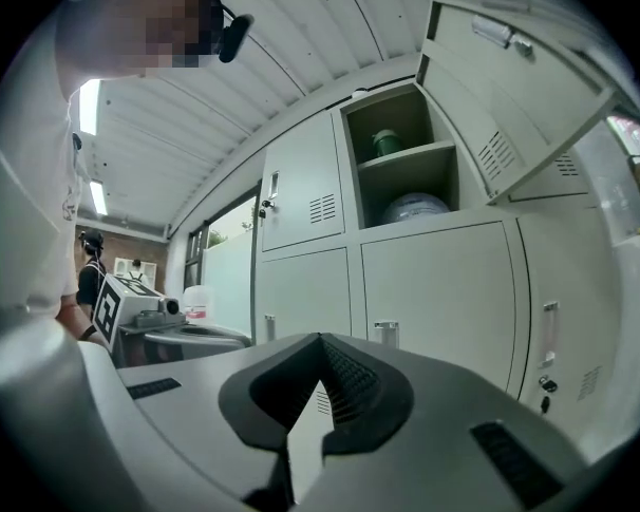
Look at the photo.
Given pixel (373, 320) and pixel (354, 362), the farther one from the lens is pixel (373, 320).
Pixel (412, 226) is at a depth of 25 cm.
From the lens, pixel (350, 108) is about 38 cm away.
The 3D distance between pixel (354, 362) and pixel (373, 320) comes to 22 cm.
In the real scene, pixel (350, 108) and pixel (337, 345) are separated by 60 cm, point to point.
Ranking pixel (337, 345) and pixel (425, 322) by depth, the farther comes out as pixel (425, 322).
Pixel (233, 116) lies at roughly 115 cm from the camera.
